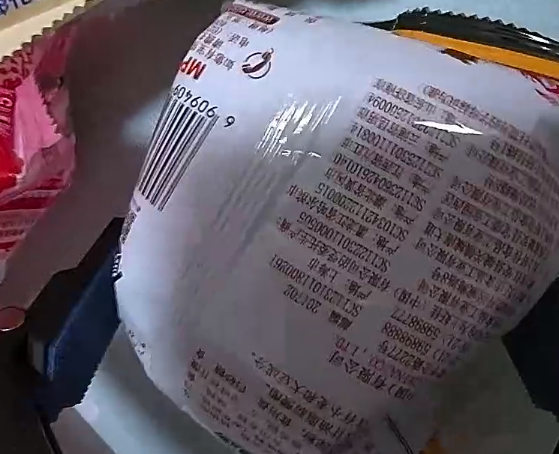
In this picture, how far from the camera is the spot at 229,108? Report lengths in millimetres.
Maybe 76 mm.

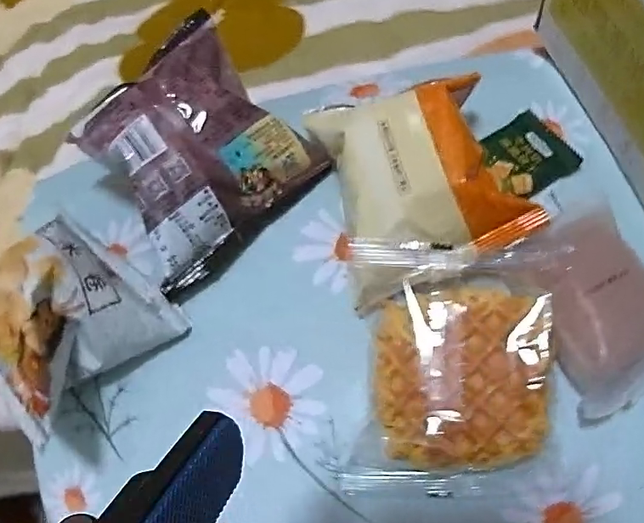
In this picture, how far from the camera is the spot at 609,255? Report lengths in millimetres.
Maybe 232 mm.

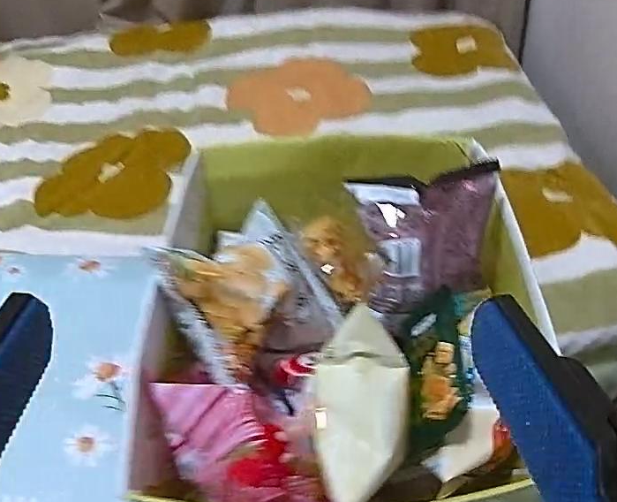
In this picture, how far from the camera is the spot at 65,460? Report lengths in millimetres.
Maybe 389 mm.

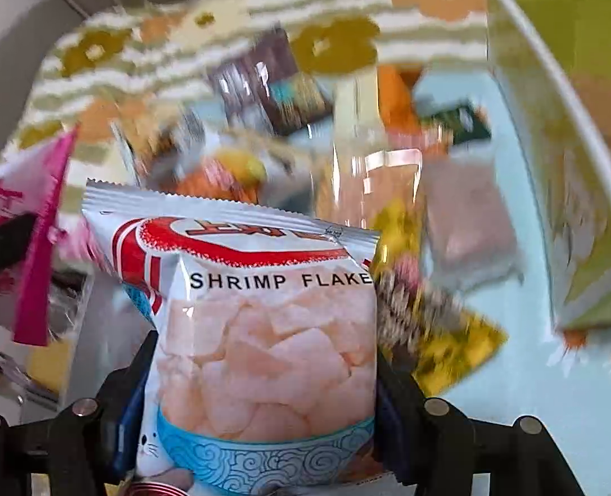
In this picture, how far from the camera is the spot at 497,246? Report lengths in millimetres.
Maybe 208 mm.

